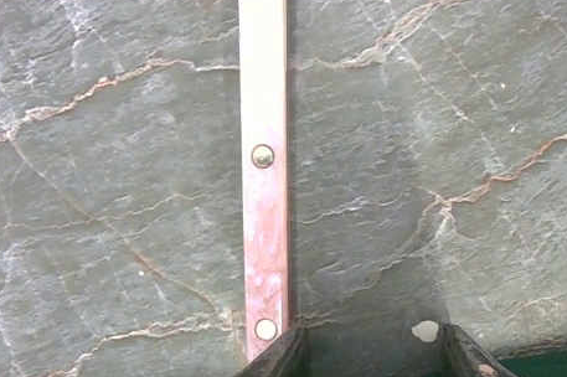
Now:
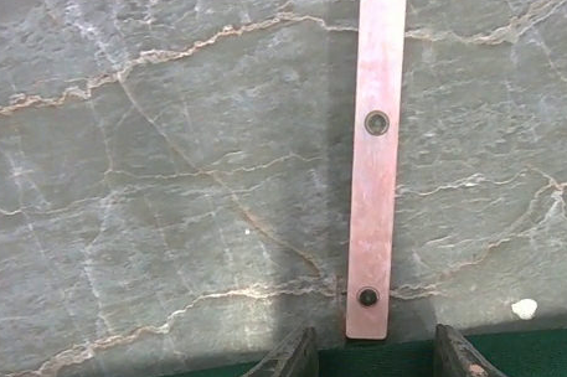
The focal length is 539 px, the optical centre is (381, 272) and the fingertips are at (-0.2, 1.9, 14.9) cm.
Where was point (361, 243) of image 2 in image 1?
[255, 275]
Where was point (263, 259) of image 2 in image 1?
[159, 299]
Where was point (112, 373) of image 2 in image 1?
out of view
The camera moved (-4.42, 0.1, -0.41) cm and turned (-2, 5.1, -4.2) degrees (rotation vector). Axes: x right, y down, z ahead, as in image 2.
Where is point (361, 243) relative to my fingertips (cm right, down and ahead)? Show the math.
In image 1: (255, 275)
Lens distortion: small
With the camera's turn undone = (255, 275) rotated by (2, -5.1, 4.2) degrees = (204, 245)
Disparity in x = 204 - 361 = -157 px
Pixels from centre = 204 - 381 = -177 px
Depth = (focal length · move right - pixels from centre · move ahead) / disparity = (539 · (-4.42) - (-177) · (-0.41)) / (-157) = (-2382.38 - 72.57) / (-157) = -2454.95 / (-157) = 15.6 cm
Right of the camera = (x - centre x) · depth / focal length = (361 - 381) · 15.6 / 539 = -0.6 cm
Down from the camera = (y - centre y) · depth / focal length = (243 - 272) · 15.6 / 539 = -0.8 cm
Offset = (right, down, depth) - fingertips = (-0.6, -0.8, 15.6) - (-0.2, 1.9, 14.9) = (-0.4, -2.7, 0.7) cm
Between the fingers? no
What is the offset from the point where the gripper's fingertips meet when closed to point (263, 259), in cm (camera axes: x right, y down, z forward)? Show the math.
In image 1: (159, 299)
Lens distortion: small
With the camera's turn undone = (159, 299) rotated by (2, -5.1, 4.2) degrees = (100, 262)
Disparity in x = 100 - 263 = -163 px
Pixels from centre = 100 - 381 = -281 px
Depth = (focal length · move right - pixels from centre · move ahead) / disparity = (539 · (-4.42) - (-281) · (-0.41)) / (-163) = (-2382.38 - 115.21) / (-163) = -2497.59 / (-163) = 15.3 cm
Right of the camera = (x - centre x) · depth / focal length = (263 - 381) · 15.3 / 539 = -3.3 cm
Down from the camera = (y - centre y) · depth / focal length = (259 - 272) · 15.3 / 539 = -0.4 cm
Offset = (right, down, depth) - fingertips = (-3.3, -0.4, 15.3) - (-0.2, 1.9, 14.9) = (-3.1, -2.3, 0.4) cm
Between the fingers? no
